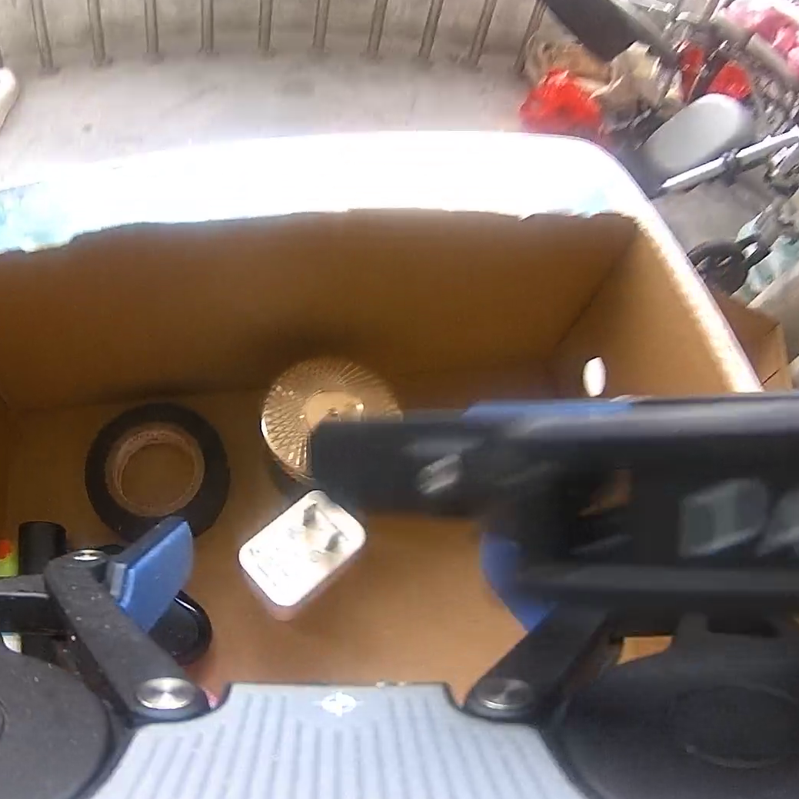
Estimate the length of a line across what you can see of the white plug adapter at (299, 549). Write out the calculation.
Physical size: about 3.1 cm
Opposite edges: (274, 519), (328, 584)
Size in the image = sqrt((328 - 274)^2 + (584 - 519)^2) = 85 px
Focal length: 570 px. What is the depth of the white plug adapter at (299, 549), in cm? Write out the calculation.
Depth = focal length * physical size / size in the image = 570 * 3.1 / 85 = 20.8 cm
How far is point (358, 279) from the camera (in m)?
0.24
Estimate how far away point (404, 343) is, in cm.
27.9
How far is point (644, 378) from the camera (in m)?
0.25
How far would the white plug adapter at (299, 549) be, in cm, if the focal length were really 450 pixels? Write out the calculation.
Depth = focal length * physical size / size in the image = 450 * 3.1 / 85 = 16.4 cm
